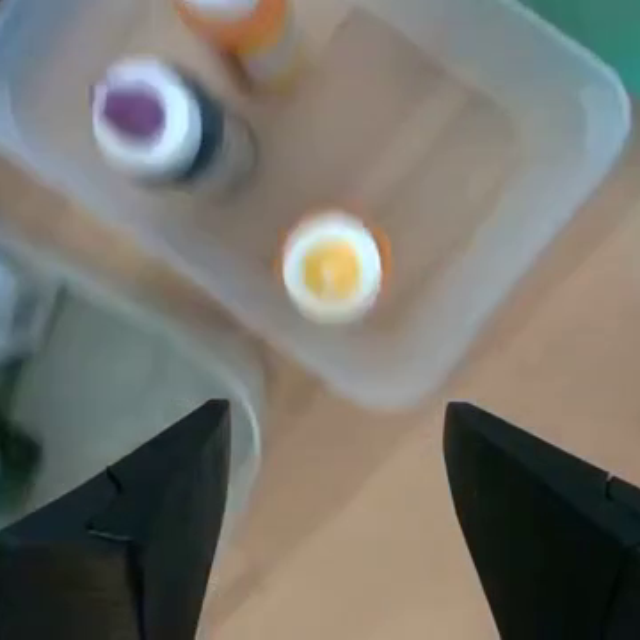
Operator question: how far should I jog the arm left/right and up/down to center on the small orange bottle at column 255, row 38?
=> left by 1.9 centimetres, then up by 7.8 centimetres
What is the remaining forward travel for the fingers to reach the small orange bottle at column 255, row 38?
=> 9.6 centimetres
